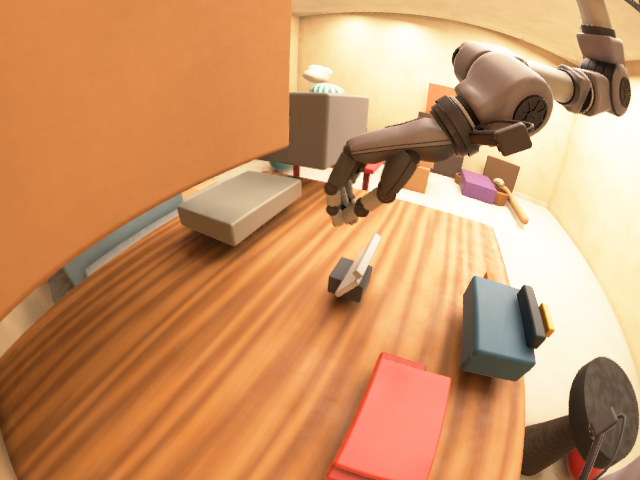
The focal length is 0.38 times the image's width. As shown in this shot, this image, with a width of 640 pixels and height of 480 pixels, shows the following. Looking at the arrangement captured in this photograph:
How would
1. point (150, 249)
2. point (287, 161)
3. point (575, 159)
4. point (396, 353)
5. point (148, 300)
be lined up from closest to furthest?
point (396, 353) → point (148, 300) → point (150, 249) → point (287, 161) → point (575, 159)

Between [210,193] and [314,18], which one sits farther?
[314,18]

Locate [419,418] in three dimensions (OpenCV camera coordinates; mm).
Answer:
(97, 174, 179)

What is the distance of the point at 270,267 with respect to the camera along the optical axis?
444 mm

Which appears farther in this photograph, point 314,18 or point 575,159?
point 314,18

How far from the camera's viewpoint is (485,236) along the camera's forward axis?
0.571 meters

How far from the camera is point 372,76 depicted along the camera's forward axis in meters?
3.334

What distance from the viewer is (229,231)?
420 millimetres

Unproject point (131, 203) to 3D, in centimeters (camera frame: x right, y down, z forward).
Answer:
(-15.6, -3.0, 15.7)

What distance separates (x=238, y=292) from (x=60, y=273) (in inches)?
42.01

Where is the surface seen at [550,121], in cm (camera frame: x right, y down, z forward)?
(367.0, -188.7, 228.0)

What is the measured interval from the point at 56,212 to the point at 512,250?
269.5 centimetres

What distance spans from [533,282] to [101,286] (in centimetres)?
252.0

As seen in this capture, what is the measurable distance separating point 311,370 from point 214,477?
7.26 inches

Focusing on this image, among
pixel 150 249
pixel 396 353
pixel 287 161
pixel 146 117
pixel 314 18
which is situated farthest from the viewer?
pixel 314 18

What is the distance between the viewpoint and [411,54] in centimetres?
286.3

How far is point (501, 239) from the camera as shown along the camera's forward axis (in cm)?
199.6

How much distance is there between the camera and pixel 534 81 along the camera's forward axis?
0.112 m

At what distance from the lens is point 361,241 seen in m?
0.526

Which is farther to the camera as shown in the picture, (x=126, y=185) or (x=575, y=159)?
(x=575, y=159)

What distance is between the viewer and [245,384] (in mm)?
256

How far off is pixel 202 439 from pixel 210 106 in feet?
1.179

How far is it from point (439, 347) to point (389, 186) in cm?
25.1
